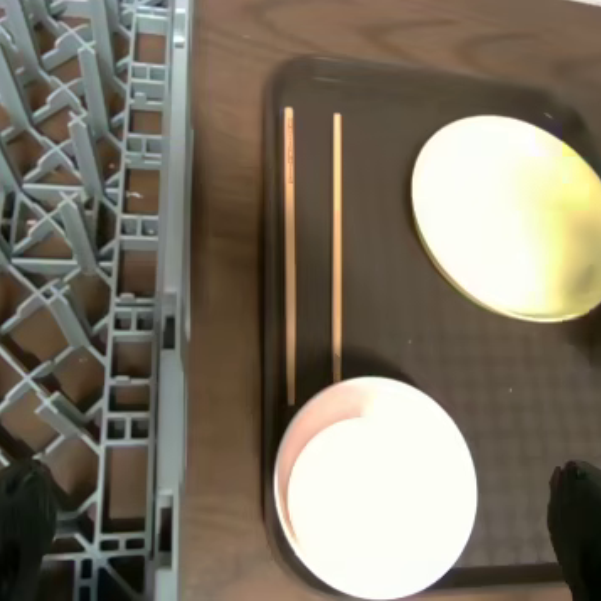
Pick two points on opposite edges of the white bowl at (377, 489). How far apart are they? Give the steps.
Actual size ≈ 11.7 cm
Edges: (273, 488), (477, 488)
Apparent size = 477 − 273 = 204 px
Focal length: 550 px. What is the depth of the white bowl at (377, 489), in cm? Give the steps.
Depth = focal length × actual size / apparent size = 550 × 11.7 / 204 = 31.5 cm
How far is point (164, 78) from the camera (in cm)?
41.9
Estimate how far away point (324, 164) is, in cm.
43.2
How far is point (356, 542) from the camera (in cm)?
33.2
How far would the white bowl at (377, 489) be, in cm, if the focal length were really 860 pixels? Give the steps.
Depth = focal length × actual size / apparent size = 860 × 11.7 / 204 = 49.3 cm
